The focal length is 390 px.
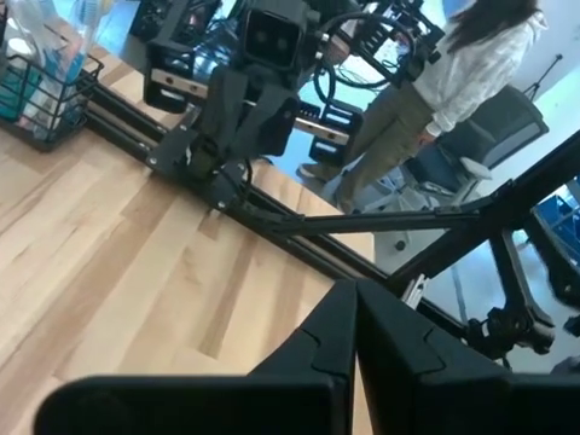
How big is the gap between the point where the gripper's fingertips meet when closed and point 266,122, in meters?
0.224

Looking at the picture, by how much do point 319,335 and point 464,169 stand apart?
2.530 m

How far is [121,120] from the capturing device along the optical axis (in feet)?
1.866

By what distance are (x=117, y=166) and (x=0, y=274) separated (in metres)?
0.202

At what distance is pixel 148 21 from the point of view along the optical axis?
7.326ft

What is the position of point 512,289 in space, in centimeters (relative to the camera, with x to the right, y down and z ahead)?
(40.3, 13.0, 67.3)

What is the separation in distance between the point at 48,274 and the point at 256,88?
27.1 centimetres

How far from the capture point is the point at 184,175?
1.832 ft

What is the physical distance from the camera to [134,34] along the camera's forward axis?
7.569 ft

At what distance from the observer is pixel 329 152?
35.9cm

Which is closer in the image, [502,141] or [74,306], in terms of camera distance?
[74,306]

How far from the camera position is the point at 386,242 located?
2.531 meters

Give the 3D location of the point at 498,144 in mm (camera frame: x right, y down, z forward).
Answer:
(1413, -496, 2540)

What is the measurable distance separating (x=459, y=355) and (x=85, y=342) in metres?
0.392

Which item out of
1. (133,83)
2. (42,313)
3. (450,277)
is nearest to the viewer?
(42,313)

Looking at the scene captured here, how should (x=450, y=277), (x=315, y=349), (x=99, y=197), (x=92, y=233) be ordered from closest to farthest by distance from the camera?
(x=315, y=349), (x=92, y=233), (x=99, y=197), (x=450, y=277)

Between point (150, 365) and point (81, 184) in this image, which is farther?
point (81, 184)

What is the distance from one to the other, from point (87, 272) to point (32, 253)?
0.170 ft

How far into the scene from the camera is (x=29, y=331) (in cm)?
35.6

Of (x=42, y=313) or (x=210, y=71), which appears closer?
(x=210, y=71)

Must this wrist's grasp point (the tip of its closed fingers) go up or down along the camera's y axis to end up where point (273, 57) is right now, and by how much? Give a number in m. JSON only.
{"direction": "up", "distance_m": 0.153}

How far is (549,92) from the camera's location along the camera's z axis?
146.61 inches

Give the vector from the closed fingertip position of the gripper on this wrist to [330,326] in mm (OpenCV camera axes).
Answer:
(-11, 1, -34)

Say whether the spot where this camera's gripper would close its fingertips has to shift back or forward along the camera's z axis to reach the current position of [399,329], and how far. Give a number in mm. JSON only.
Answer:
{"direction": "back", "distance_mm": 36}

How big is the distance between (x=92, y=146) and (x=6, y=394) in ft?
1.017

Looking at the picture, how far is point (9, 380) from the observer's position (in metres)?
0.327

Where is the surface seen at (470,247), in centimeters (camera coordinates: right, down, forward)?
(26.2, 4.3, 54.6)
